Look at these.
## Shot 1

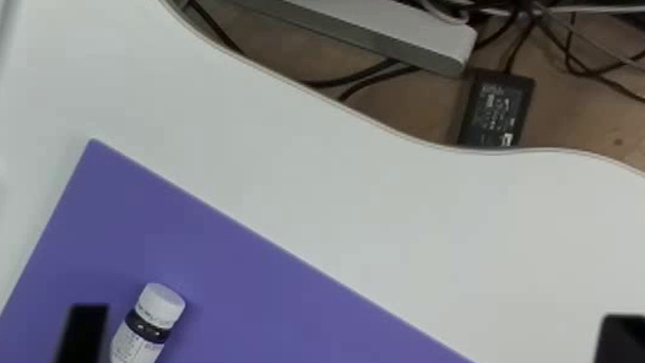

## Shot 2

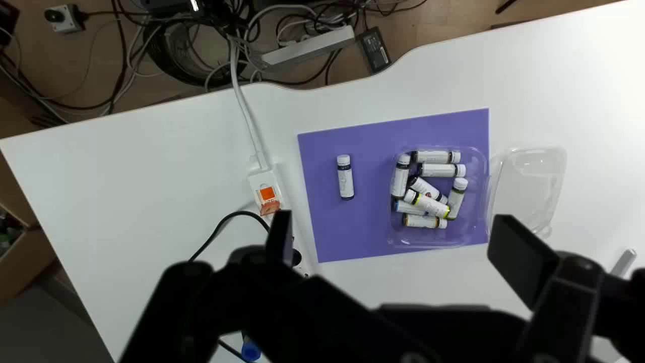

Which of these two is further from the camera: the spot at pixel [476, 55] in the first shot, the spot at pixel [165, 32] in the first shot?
the spot at pixel [476, 55] in the first shot
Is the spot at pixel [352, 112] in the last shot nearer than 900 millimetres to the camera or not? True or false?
true
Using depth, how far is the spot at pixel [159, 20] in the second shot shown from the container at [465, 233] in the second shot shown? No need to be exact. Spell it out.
one thousand one hundred fifty-one millimetres
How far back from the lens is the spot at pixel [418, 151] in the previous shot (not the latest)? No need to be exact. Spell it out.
four hundred thirty-one millimetres
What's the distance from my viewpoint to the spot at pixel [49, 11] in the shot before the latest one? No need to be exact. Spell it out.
four hundred thirty-nine millimetres
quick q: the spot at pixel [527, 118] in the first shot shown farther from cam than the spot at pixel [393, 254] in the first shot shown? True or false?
true
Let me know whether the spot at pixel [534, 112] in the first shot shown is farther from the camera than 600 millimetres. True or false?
true
